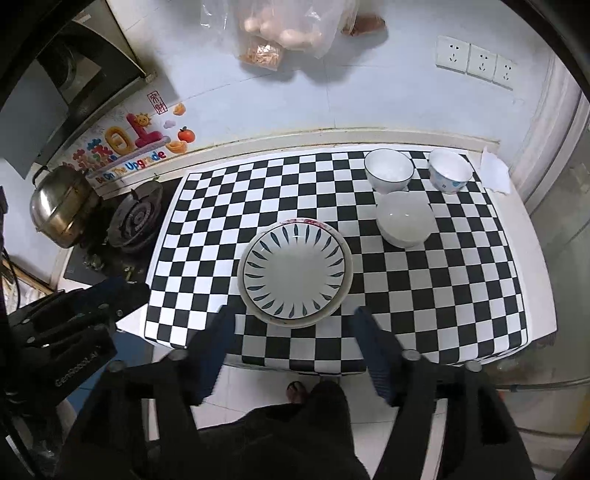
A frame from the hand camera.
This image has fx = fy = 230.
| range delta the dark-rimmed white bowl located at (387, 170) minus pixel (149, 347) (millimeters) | -705 |
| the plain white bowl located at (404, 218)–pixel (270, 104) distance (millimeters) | 418 |
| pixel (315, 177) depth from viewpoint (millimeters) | 518 |
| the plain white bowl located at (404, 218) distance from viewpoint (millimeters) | 383 |
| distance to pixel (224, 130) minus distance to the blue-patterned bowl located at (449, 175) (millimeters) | 160 |
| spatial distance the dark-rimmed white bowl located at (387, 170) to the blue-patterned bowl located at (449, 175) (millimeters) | 150 |
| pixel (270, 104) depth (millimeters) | 481 |
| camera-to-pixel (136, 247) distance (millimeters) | 520 |
